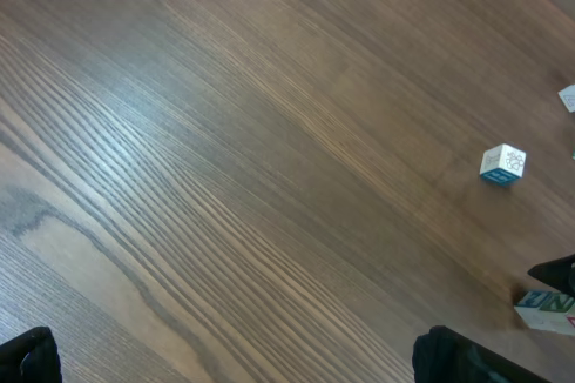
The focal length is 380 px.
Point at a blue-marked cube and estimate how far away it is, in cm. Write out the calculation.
Position in the image: (504, 160)
Endpoints: (499, 183), (506, 145)
Size in pixels = sqrt((506 - 499)**2 + (183 - 145)**2) = 39 px
Physical size ~ 4.4 cm
Distance = focal length * physical size / size in pixels = 380 * 4.4 / 39 = 42.9 cm
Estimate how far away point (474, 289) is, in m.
0.415
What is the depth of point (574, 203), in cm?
45.6
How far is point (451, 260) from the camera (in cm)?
41.7
